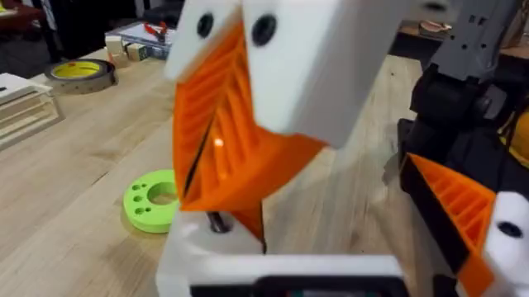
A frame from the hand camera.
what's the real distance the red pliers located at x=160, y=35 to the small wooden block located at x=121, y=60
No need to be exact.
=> 119 millimeters
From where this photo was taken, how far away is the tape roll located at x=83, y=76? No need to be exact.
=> 584 millimeters
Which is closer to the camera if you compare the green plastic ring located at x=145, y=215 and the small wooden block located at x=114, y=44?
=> the green plastic ring
